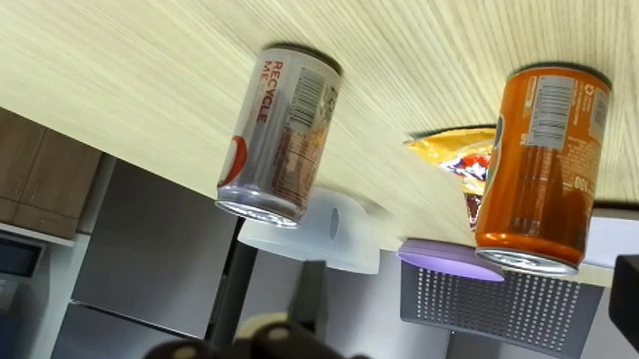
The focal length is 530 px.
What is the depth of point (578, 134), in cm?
25.0
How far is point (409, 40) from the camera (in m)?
0.265
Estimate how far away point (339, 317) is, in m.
1.917
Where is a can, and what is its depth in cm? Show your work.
Pixel: (289, 102)
Endpoints: (237, 121), (323, 146)
Apparent size = sqrt((323 - 237)**2 + (146 - 121)**2) = 90 px
True size ~ 5.0 cm
Distance from the camera = focal length * true size / apparent size = 530 * 5.0 / 90 = 29.4 cm
